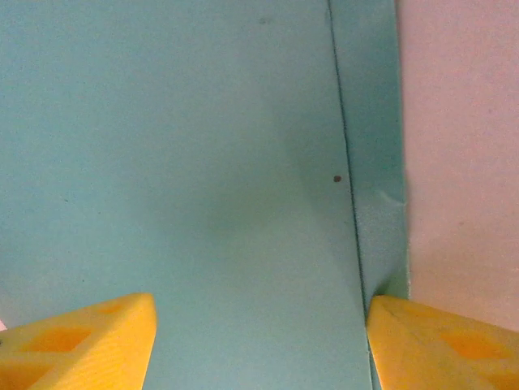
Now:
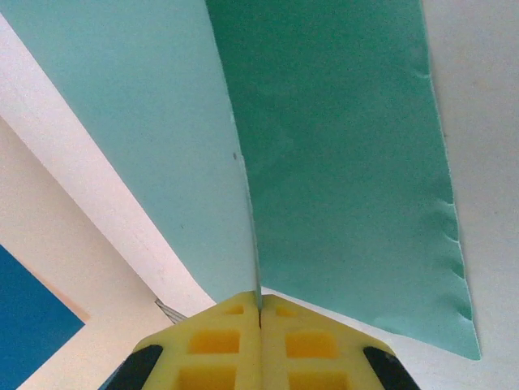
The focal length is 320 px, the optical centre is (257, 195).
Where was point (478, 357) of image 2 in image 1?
out of view
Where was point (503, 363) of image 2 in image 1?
out of view
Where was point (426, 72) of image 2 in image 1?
[400, 200]
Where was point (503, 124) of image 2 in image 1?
[473, 275]
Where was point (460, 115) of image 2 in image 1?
[426, 254]
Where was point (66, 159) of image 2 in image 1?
out of view
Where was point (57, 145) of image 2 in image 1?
out of view
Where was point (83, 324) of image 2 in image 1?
out of view
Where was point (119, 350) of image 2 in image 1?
out of view
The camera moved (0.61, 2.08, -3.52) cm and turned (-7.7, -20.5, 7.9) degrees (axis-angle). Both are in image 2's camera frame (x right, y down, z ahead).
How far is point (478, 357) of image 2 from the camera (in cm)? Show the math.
In image 1: out of view, so can't triangulate
Depth by eye ≈ 15.6 cm
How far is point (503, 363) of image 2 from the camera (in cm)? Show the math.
In image 1: out of view, so can't triangulate
Depth by eye ≈ 14.8 cm
